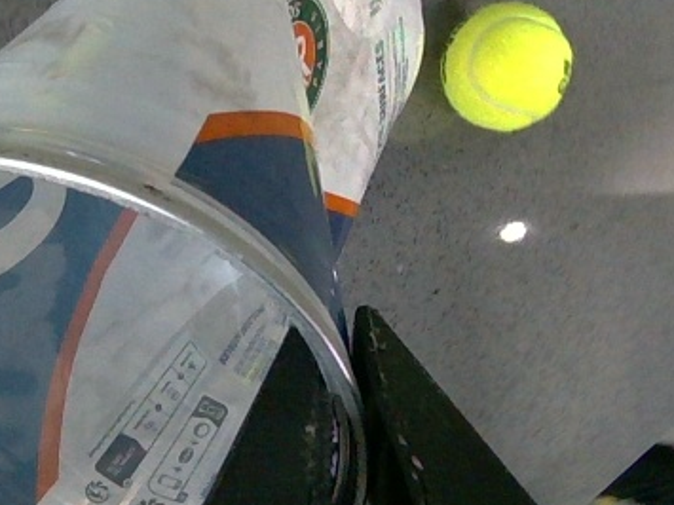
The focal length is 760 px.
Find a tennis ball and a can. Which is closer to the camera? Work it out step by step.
Tennis ball: pixel (507, 65), depth: about 37.2 cm
Can: pixel (101, 160), depth: about 8.1 cm
Depths: 8.1 < 37.2
Closer: can
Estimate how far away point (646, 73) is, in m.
0.607
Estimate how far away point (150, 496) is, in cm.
12.6
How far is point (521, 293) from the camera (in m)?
0.470
